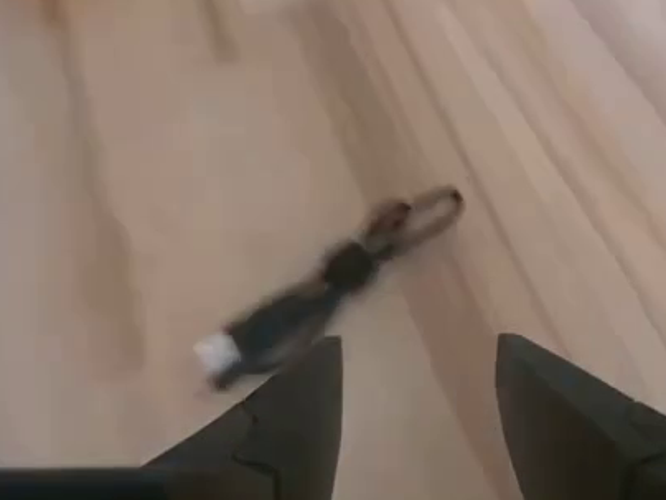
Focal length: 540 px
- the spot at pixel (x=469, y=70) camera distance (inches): 10.3
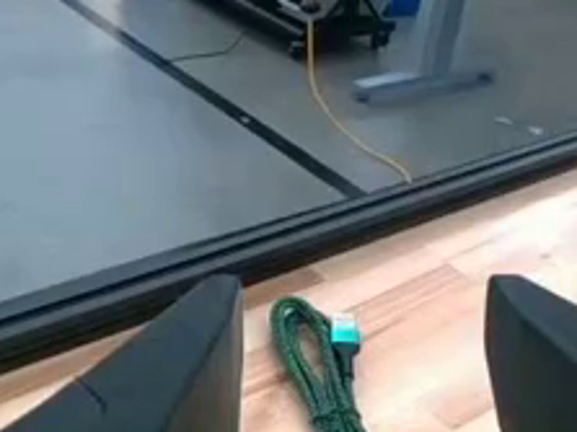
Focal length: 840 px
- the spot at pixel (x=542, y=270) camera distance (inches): 19.8
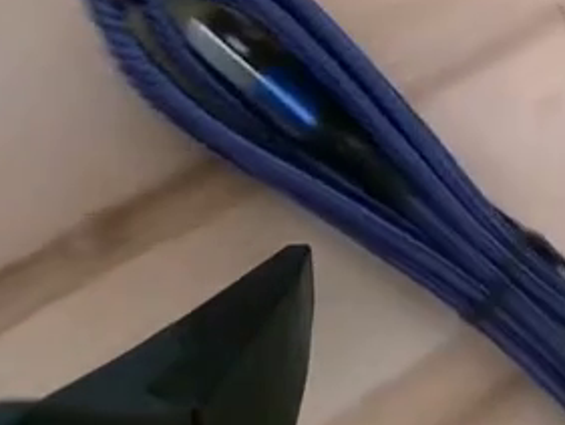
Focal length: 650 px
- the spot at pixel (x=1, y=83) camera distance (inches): 4.2
